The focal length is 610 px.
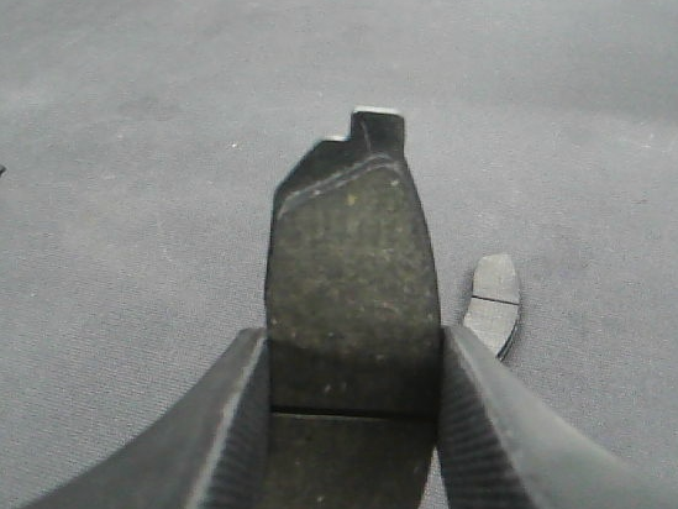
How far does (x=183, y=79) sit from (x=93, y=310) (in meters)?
0.338

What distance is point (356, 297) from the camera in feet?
0.390

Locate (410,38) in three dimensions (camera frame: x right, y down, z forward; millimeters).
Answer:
(89, -269, 746)

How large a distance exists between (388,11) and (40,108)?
0.445 metres

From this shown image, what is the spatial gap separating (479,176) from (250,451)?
47.8 cm

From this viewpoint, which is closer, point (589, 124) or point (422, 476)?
point (422, 476)

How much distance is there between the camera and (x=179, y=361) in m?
0.426

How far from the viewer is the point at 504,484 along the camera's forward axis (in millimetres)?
80

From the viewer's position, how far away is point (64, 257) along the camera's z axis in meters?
0.501

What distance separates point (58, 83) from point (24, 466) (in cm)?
47.6

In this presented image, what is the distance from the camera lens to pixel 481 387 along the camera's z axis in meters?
0.098

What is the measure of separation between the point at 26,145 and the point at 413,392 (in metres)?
0.609

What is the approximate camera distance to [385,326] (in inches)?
4.69

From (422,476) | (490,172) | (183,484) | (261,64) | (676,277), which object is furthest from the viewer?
(261,64)

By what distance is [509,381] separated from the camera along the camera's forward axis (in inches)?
3.98

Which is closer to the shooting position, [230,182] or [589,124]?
[230,182]

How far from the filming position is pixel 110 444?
388 millimetres

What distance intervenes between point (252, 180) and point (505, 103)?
0.280 meters

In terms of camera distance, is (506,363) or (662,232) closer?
(506,363)

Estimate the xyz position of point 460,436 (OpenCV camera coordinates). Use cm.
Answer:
(2.1, 3.1, 10.6)

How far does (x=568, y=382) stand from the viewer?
0.397 meters

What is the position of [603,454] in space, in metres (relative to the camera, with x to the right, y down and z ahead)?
(0.034, 0.026, 0.080)

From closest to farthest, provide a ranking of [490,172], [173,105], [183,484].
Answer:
1. [183,484]
2. [490,172]
3. [173,105]
